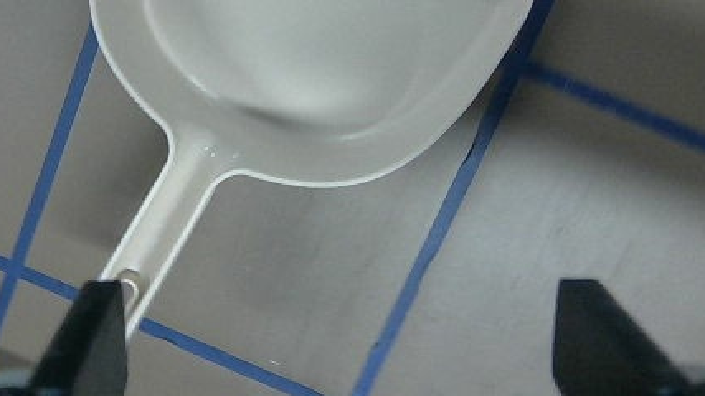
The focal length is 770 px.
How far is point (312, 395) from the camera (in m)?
0.491
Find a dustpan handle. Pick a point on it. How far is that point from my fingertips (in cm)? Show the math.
Where the fingertips would meet: pixel (341, 291), depth ≈ 15.9 cm
Dustpan handle: pixel (152, 241), depth ≈ 39.6 cm
Ahead = object depth - fingertip depth = 39.6 - 15.9 = 23.7 cm
Right of the fingertips ≈ -8.0 cm
Down from the fingertips ≈ 3.2 cm
Distance = √(ahead² + right² + down²) = √(23.7² + (-8.0)² + 3.2²) = 25.2 cm
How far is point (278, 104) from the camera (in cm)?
45.7
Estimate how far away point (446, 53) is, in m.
0.441
